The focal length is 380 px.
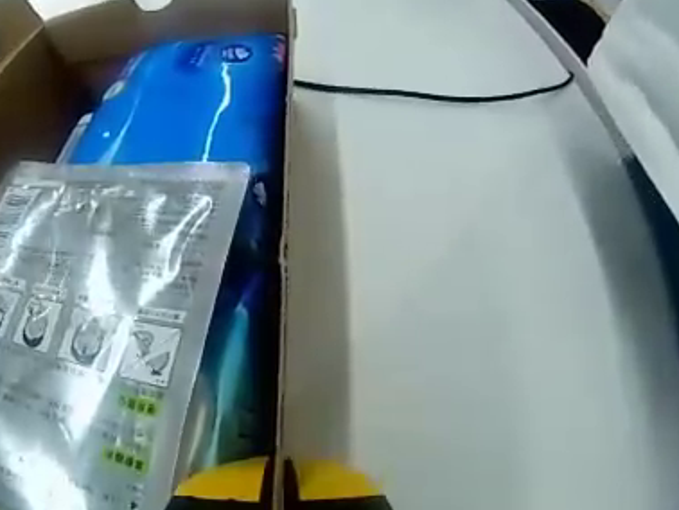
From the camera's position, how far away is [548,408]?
161 millimetres

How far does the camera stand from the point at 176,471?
3.05 inches

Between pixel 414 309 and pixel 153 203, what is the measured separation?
12.3cm

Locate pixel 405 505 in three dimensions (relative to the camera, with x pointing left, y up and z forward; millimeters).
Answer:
(-32, -104, 135)

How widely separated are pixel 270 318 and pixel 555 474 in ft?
0.531

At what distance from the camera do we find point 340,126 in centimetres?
23.2

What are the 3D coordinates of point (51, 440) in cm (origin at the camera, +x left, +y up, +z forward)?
(7.8, -5.1, 7.3)

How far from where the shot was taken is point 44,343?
86 mm

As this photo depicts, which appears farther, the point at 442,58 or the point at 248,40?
the point at 442,58

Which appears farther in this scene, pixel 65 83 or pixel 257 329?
pixel 65 83

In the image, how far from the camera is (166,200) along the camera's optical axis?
114 millimetres

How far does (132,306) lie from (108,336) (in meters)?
0.011

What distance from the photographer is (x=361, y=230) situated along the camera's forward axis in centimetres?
19.6

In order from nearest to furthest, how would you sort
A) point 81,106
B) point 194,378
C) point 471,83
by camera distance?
point 194,378 < point 81,106 < point 471,83

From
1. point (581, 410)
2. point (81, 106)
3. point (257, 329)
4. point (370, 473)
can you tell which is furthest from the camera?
point (81, 106)

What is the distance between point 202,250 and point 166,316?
0.073ft

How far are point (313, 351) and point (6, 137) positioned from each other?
0.189 m

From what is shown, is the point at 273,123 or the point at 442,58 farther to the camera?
the point at 442,58

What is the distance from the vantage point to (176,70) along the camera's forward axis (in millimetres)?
156

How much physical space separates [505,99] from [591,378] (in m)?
0.215

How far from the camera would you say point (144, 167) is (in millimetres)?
123

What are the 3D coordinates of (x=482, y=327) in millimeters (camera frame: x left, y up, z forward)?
(-72, -34, 177)

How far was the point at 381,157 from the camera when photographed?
8.74 inches
